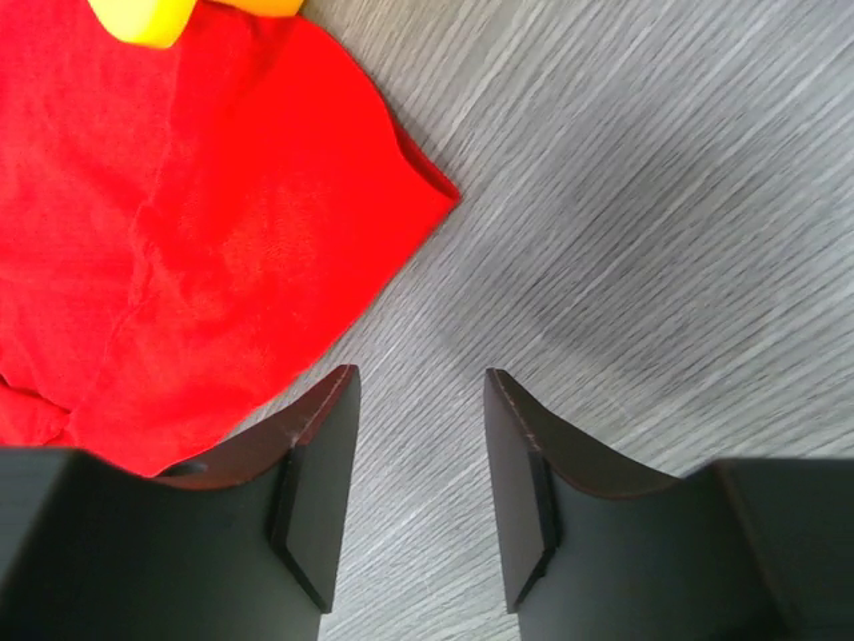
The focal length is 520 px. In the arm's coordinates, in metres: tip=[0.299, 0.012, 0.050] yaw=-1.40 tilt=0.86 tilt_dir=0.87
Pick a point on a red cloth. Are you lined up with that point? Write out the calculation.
Red cloth: pixel (218, 194)
Where the gripper would land, going straight down: (483, 352)
Gap right in the image ~ -0.126 m
Gap up in the image ~ 0.050 m
Image right, in the arm's axes = (cos(yaw), sin(yaw)) = (cos(-1.40), sin(-1.40)) = (0.170, -0.985)
Image up, in the arm's axes = (-sin(yaw), cos(yaw)) = (0.985, 0.170)
Move = gap right * image right + gap up * image up = -0.126 * (0.170, -0.985) + 0.050 * (0.985, 0.170) = (0.028, 0.133) m
Target = tip + move = (0.299, 0.012) + (0.028, 0.133) = (0.327, 0.145) m
Distance to move = sqrt(0.028**2 + 0.133**2) = 0.136 m
Lined up (within 0.02 m)? 0.136 >= 0.02, so no
